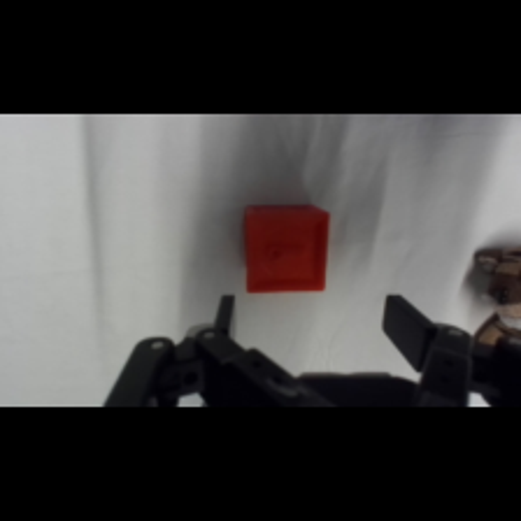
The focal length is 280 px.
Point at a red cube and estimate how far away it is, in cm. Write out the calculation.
Position in the image: (287, 247)
Endpoints: (245, 248), (326, 248)
Size in pixels = 326 - 245 = 81 px
Actual size ≈ 5.3 cm
Depth = focal length · actual size / size in pixels = 280 · 5.3 / 81 = 18.3 cm
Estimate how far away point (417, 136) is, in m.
0.215
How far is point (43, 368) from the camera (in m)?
0.266
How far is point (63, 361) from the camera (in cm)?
26.4
